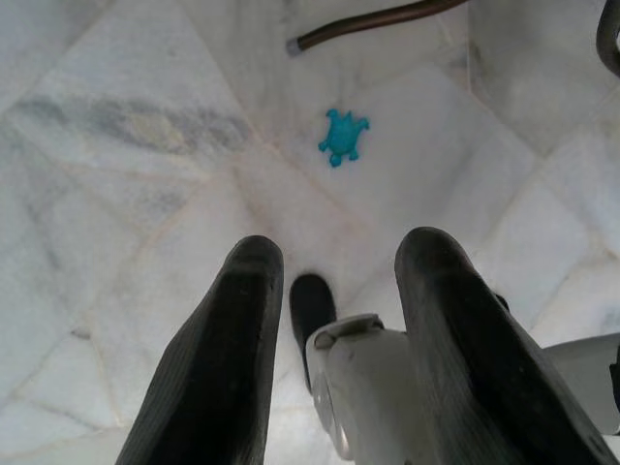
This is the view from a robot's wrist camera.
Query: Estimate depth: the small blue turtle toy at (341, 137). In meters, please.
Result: 0.638 meters
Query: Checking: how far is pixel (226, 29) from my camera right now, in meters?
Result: 0.662 meters
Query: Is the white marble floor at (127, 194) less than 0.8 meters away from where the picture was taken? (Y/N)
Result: Y
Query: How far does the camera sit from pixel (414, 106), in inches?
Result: 26.2 inches
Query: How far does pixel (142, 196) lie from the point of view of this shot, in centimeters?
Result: 64.4 centimeters
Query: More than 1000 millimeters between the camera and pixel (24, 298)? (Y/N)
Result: N
